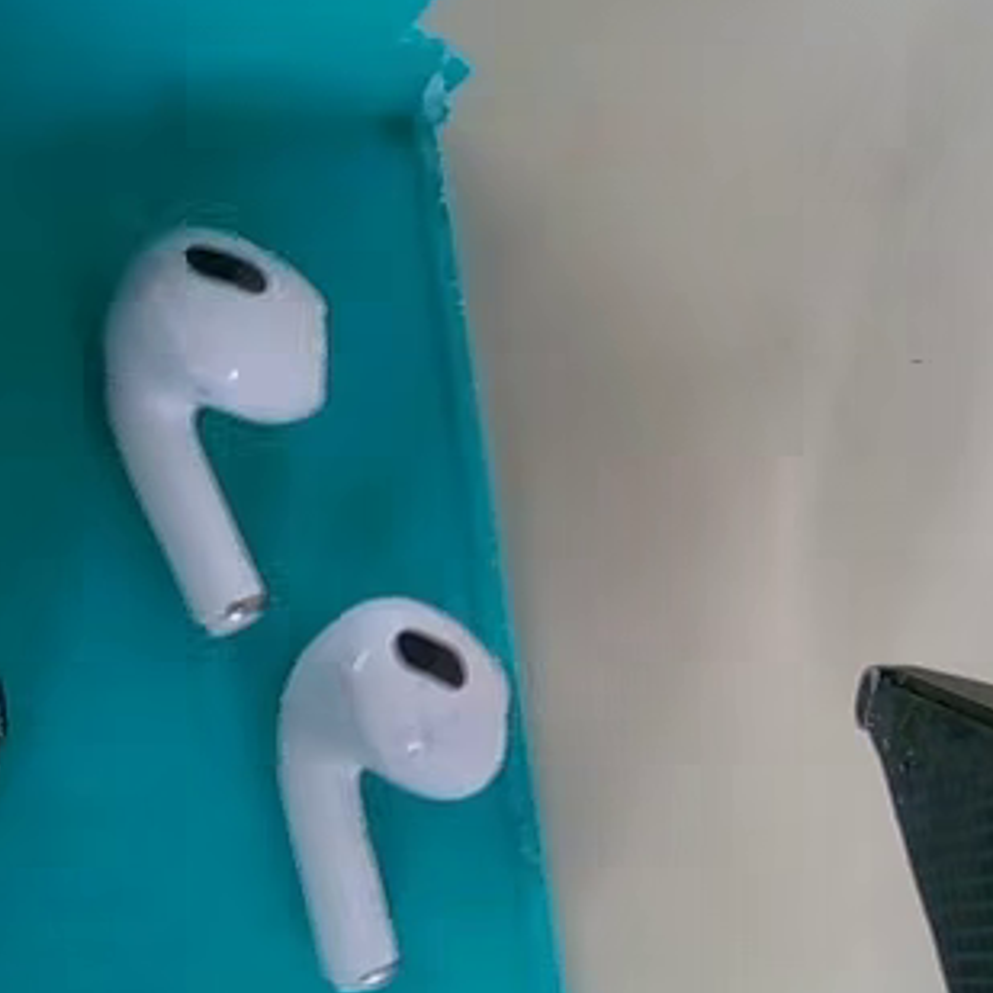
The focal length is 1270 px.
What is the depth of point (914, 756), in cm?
9.5
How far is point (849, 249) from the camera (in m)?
0.137
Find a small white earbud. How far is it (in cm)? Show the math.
Position in the image: (216, 322)
Edges: (216, 232), (216, 634)
Apparent span = 634 - 232 = 402 px
True span ≈ 3.4 cm
Distance = focal length · true span / apparent span = 1270 · 3.4 / 402 = 10.7 cm
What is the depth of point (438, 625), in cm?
10.3
